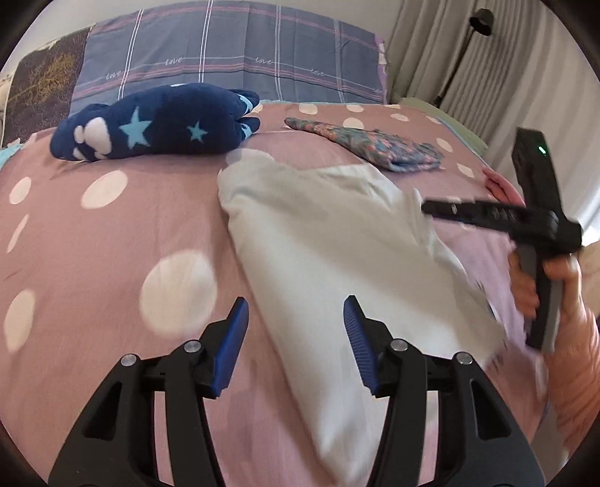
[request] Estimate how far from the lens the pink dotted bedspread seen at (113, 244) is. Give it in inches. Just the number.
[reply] 6.4
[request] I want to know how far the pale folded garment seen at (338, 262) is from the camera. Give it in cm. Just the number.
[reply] 19.8
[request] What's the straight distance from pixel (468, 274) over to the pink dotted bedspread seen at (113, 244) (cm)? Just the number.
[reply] 39.8
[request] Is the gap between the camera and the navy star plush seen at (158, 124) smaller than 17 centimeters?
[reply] no
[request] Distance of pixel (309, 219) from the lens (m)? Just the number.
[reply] 0.222
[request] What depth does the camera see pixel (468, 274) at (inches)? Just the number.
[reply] 9.2
